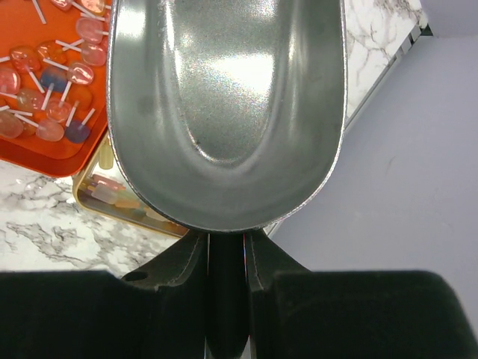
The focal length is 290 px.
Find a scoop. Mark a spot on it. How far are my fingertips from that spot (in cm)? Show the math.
Where the fingertips would meet: at (229, 220), depth ~ 14.9 cm
Scoop: at (226, 96), depth ~ 11.2 cm
Forward = object depth - fingertip depth = 11.2 - 14.9 = -3.7 cm
Right of the fingertips ~ 0.1 cm
Down from the fingertips ~ -5.2 cm
Distance = sqrt(forward**2 + right**2 + down**2) = sqrt((-3.7)**2 + 0.1**2 + (-5.2)**2) = 6.4 cm
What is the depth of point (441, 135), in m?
0.441
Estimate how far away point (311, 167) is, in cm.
10.6
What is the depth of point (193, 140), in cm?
11.4
